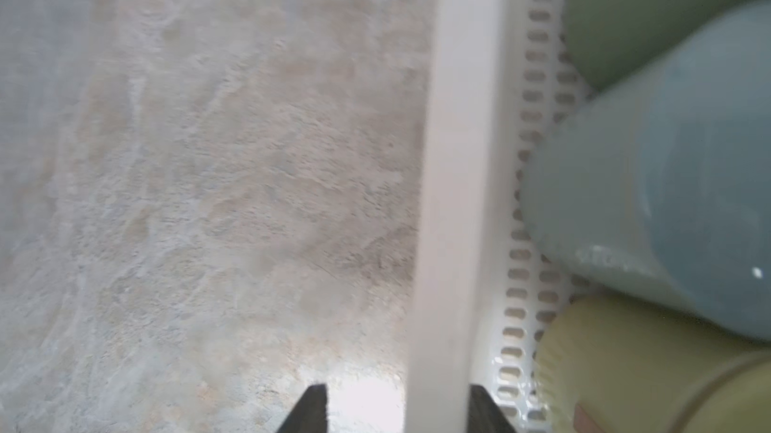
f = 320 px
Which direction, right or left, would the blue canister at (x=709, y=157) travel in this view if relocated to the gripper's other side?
Left.

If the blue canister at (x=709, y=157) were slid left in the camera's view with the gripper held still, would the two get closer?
Yes.

